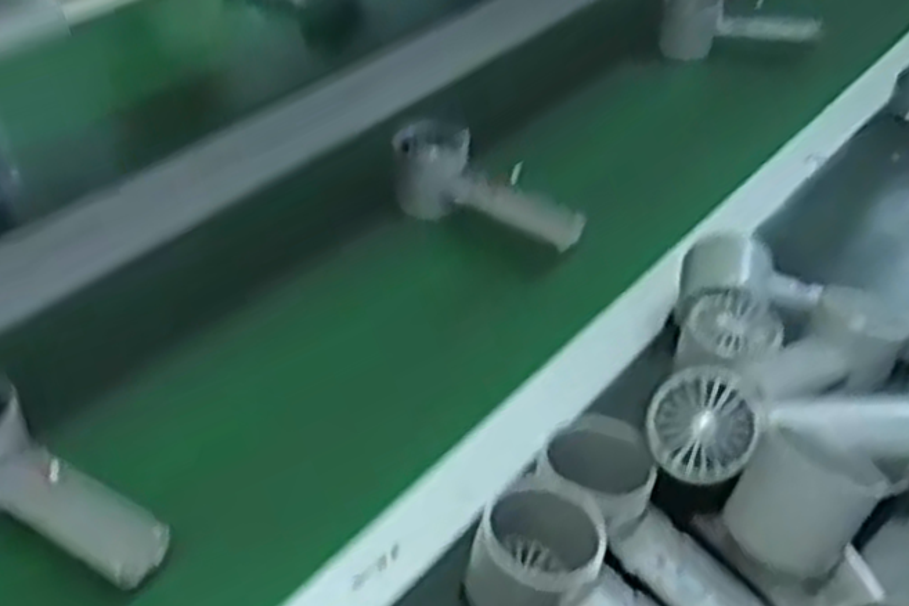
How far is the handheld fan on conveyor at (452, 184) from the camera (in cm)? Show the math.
Edges: (394, 173), (585, 218)
True size ≈ 14.7 cm
Apparent size = sqrt((585 - 394)^2 + (218 - 173)^2) = 196 px
Focal length ≈ 1060 px
Depth = focal length * true size / apparent size = 1060 * 14.7 / 196 = 79.5 cm
